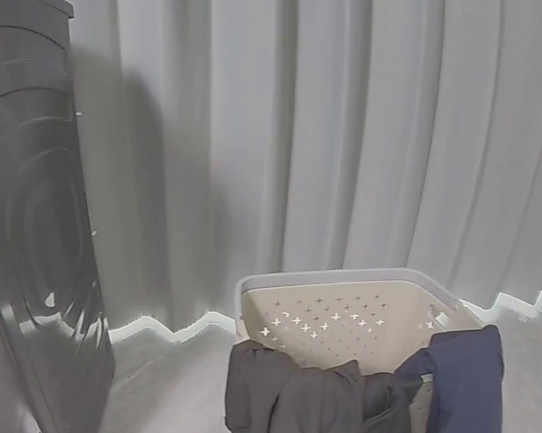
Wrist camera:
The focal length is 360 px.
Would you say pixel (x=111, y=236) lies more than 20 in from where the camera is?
Yes
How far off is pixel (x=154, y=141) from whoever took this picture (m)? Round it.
0.78 m
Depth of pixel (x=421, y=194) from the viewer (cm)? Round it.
99 cm
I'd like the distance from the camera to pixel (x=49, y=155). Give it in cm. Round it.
49 cm
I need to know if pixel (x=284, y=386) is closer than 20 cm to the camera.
No
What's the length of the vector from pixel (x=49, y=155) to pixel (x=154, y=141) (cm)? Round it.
31 cm
